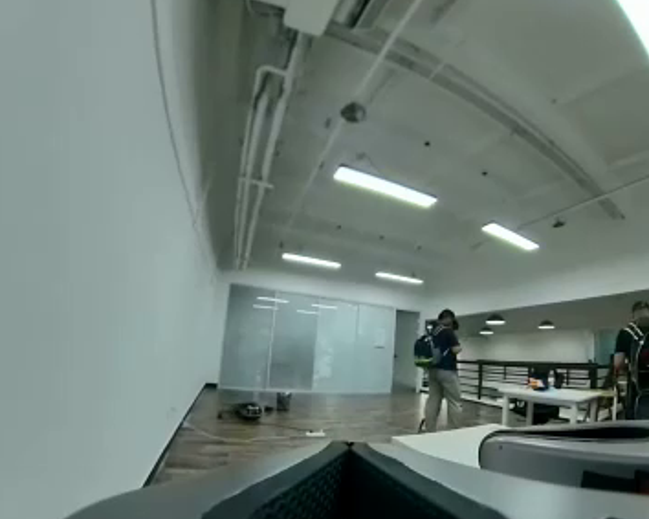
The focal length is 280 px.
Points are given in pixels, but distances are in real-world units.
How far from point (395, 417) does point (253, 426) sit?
2.273m

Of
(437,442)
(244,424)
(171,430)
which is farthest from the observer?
(244,424)

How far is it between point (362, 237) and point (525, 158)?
3.621 metres

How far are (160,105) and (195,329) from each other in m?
2.978

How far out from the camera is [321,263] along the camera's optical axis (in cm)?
575.1

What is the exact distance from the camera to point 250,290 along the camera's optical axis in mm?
6064

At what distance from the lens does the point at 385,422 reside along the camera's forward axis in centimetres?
353.9

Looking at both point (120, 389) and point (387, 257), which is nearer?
point (120, 389)

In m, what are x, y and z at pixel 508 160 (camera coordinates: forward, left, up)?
(3.126, -2.318, 1.356)

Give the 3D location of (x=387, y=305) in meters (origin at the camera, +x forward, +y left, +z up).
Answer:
(6.880, -1.615, -1.151)

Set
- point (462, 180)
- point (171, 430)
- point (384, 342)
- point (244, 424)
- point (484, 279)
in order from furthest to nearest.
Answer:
point (384, 342), point (484, 279), point (462, 180), point (244, 424), point (171, 430)

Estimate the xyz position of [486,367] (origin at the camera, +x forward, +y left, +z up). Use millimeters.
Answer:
(5542, -3824, -2454)

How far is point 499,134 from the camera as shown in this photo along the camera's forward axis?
109.60 inches

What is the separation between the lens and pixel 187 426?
266.4cm

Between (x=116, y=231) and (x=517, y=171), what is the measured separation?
4238mm

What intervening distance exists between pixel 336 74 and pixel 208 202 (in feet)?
6.399

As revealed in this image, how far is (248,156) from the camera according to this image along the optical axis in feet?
8.204

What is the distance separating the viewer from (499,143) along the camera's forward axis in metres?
2.921

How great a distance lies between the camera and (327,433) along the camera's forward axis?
294.9 centimetres

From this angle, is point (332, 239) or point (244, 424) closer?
point (244, 424)

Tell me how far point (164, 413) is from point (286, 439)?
1.375m

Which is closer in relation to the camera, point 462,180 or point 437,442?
point 437,442

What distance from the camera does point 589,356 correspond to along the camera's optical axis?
4222 millimetres
